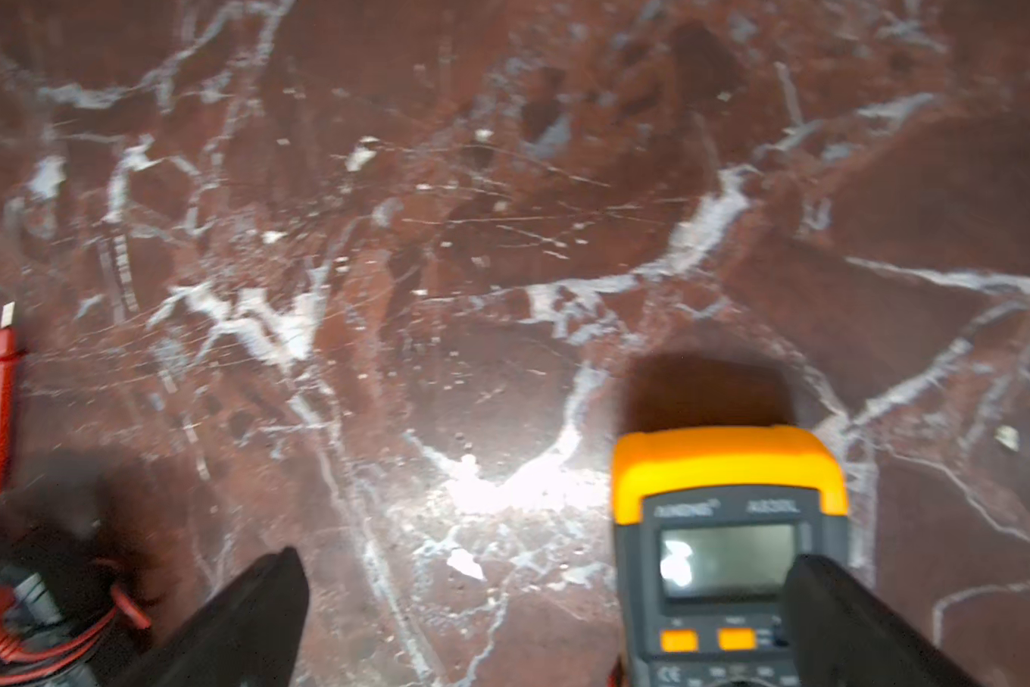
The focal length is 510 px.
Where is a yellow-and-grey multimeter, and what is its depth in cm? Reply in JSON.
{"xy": [731, 500], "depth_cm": 15.2}
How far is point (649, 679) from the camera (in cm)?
15.6
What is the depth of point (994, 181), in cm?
15.8
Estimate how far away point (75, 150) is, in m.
0.228
